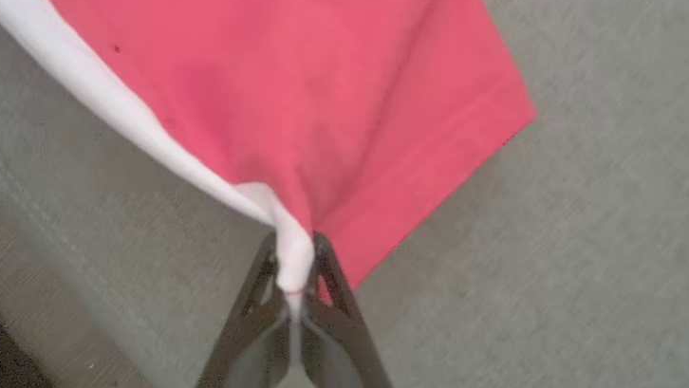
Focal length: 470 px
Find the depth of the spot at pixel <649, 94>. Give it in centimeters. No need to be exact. 21 cm
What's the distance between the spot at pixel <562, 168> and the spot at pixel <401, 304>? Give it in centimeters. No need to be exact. 9 cm
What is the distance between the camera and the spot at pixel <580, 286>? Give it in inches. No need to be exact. 8 in
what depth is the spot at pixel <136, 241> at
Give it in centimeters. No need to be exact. 18 cm
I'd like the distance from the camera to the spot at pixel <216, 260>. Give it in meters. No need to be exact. 0.18 m
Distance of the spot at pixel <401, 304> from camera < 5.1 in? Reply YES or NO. NO
